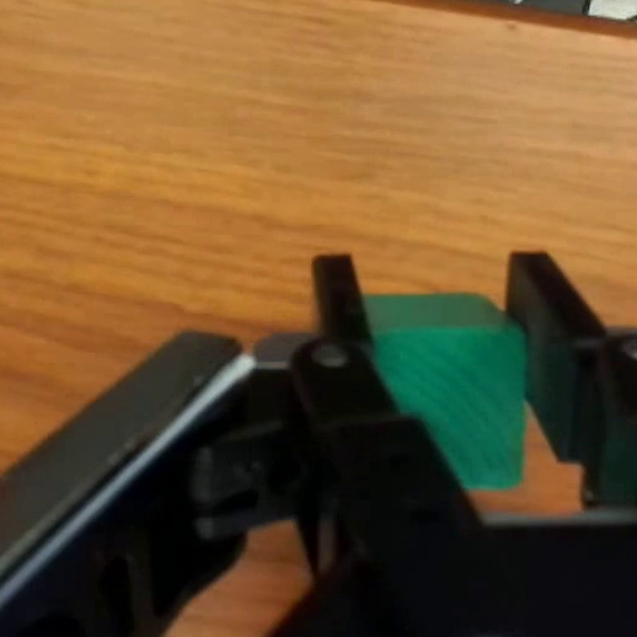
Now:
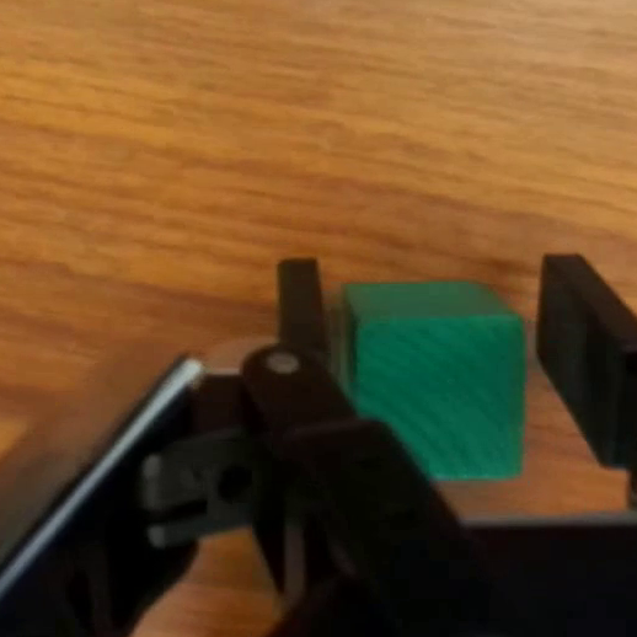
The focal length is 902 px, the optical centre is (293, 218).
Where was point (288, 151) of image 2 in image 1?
[345, 216]
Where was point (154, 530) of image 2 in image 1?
on the gripper
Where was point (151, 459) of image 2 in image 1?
on the gripper
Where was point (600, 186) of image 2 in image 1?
[583, 240]
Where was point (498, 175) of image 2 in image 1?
[504, 232]
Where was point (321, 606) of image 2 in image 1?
on the gripper
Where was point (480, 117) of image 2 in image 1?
[489, 189]
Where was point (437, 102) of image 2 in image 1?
[456, 178]
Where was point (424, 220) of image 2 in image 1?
[449, 268]
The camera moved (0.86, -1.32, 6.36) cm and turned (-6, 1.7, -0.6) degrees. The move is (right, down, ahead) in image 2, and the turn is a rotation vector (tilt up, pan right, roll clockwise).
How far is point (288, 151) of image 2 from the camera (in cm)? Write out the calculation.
Same point in image 1: (345, 216)
Lens distortion: small
Corrected for the turn = (345, 216) rotated by (6, -1.7, 0.6) degrees = (319, 122)
Disparity in x = 319 - 288 = 31 px
Pixels from centre = 319 - 293 = 26 px
Depth = (focal length · move right - pixels from centre · move ahead) / disparity = (902 · 0.86 - 26 · 6.36) / 31 = (775.72 - 165.36) / 31 = 610.36 / 31 = 19.7 cm
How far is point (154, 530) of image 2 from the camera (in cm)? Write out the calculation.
Same point in image 1: it moves with the camera, so can't triangulate
Depth ≈ 9.4 cm
